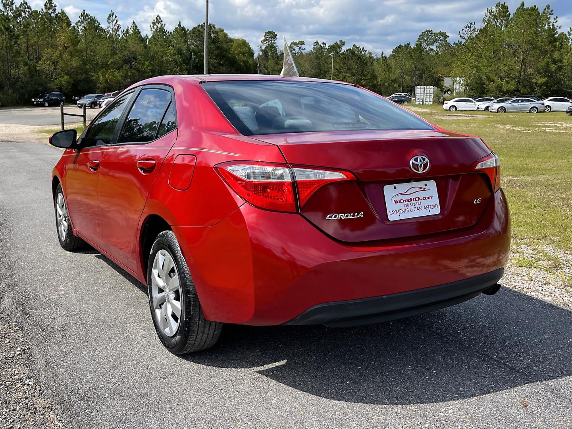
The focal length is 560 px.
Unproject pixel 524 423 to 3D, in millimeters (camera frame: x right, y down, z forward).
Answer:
(1102, 965, 2582)

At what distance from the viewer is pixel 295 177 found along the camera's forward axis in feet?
8.54

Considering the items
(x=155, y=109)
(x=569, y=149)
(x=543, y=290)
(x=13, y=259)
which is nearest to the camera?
(x=155, y=109)

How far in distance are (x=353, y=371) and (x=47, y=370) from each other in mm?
1702

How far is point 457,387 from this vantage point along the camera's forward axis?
291cm

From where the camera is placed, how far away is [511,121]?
122 ft

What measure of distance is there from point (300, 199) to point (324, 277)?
1.24 feet

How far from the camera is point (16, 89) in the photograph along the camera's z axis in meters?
63.0

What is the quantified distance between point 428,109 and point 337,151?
197ft

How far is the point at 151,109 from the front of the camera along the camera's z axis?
3812 millimetres

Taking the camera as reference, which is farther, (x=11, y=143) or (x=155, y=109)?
(x=11, y=143)

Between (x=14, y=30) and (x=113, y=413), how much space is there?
7540 cm

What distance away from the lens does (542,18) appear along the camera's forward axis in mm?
62000

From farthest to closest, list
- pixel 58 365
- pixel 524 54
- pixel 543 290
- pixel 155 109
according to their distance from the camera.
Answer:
pixel 524 54 > pixel 543 290 > pixel 155 109 > pixel 58 365

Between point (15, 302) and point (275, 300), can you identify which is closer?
point (275, 300)

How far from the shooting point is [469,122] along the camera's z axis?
36719mm

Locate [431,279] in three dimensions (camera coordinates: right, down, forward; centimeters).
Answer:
(74, 33, 284)

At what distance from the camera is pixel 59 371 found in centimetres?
308

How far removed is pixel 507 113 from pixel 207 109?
53019 mm

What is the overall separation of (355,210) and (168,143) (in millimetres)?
1286

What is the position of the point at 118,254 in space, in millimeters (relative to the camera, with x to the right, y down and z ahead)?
(-1207, 287, 4020)

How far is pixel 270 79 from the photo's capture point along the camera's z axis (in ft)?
12.8
